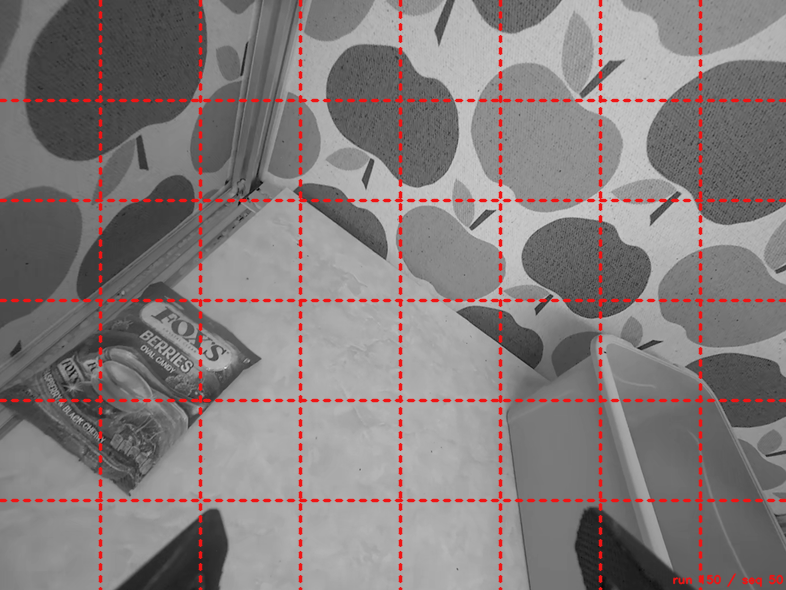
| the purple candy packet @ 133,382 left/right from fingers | 9.4 inches to the left |
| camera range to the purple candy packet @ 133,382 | 12.8 inches |
